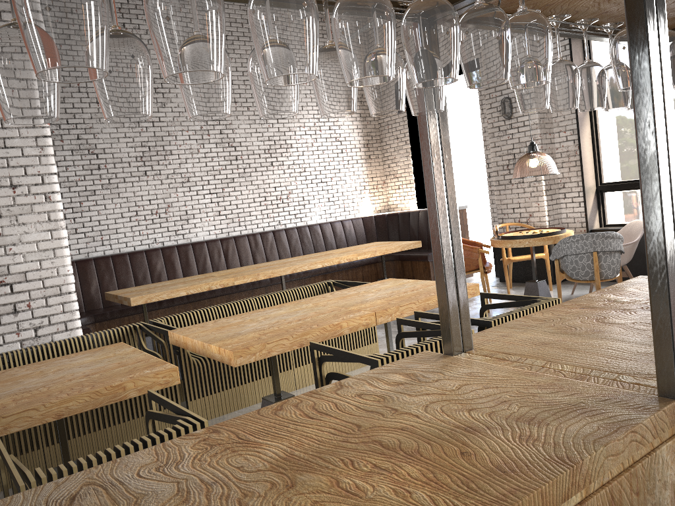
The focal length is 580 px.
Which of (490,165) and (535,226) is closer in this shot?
(535,226)

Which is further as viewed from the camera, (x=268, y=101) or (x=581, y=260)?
(x=581, y=260)

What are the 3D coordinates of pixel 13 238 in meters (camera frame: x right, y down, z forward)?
(-2.31, -0.02, 4.17)

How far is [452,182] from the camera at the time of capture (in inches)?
62.8

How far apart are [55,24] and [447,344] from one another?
1.26 meters

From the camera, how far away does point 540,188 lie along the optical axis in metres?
7.85

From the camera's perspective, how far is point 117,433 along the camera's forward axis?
12.9ft

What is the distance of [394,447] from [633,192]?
7.49 meters

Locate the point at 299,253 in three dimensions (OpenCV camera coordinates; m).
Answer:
(-0.59, 0.20, 9.13)

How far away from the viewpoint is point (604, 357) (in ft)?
4.67

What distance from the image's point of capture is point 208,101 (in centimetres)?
103

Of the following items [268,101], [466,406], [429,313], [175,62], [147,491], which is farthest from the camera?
[429,313]

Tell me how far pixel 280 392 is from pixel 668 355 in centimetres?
302

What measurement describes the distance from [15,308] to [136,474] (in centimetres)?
364

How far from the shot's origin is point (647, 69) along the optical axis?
1080 mm

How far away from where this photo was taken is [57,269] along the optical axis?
4.33 metres

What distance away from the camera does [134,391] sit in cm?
283

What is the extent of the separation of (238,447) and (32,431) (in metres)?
3.10

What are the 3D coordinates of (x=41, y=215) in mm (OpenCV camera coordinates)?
(-2164, -185, 4268)

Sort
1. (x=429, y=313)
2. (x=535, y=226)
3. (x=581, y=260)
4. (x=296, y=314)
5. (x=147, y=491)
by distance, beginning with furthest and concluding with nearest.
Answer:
(x=535, y=226) → (x=581, y=260) → (x=296, y=314) → (x=429, y=313) → (x=147, y=491)

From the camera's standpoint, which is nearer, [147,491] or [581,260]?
[147,491]

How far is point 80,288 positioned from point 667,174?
23.9 feet

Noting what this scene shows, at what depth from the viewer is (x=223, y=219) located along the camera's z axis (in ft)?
29.4
